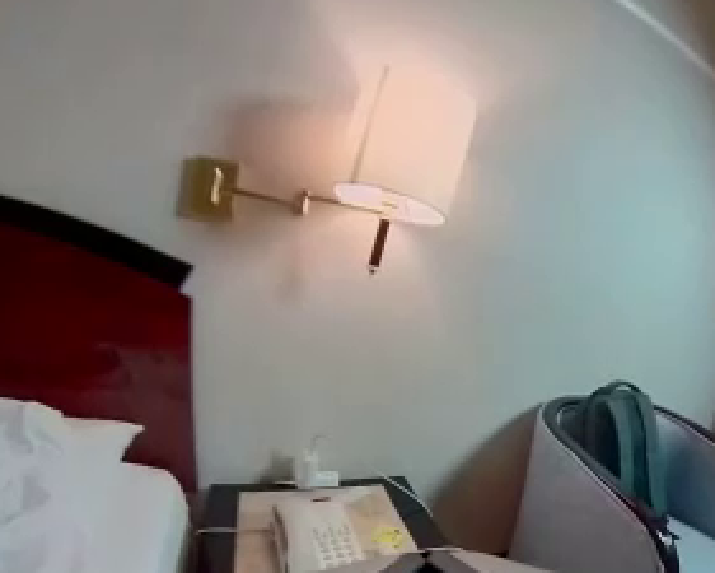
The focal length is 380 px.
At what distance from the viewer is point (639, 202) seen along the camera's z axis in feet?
3.829

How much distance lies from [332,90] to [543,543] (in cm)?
128.3

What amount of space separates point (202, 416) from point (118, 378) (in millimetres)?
209

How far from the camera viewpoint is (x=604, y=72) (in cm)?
110.5

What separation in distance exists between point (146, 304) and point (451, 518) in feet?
3.439

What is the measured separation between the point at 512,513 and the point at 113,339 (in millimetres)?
1299

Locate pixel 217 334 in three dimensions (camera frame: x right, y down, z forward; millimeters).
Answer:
(-321, 104, 875)

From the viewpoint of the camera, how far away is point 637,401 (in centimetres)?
91.8

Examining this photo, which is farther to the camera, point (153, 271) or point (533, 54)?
point (533, 54)

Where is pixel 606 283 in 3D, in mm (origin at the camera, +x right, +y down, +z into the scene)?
(835, -34, 1143)

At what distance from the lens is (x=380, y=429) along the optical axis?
3.201 feet

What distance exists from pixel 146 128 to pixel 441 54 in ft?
2.417

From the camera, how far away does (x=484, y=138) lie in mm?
1006

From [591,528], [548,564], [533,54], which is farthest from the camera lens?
[533,54]

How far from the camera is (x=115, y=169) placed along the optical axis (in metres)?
0.807

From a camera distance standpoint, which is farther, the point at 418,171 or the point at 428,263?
the point at 428,263

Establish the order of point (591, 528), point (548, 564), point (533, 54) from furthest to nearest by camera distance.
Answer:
point (533, 54), point (548, 564), point (591, 528)

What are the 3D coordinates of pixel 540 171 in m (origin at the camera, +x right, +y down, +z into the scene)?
(0.525, -0.355, 1.055)

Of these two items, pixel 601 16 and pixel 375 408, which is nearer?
pixel 375 408

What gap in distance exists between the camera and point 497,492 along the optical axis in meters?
1.086

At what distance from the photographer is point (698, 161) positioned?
4.115ft

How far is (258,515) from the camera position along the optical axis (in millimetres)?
752

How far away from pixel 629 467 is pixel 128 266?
135.0 cm
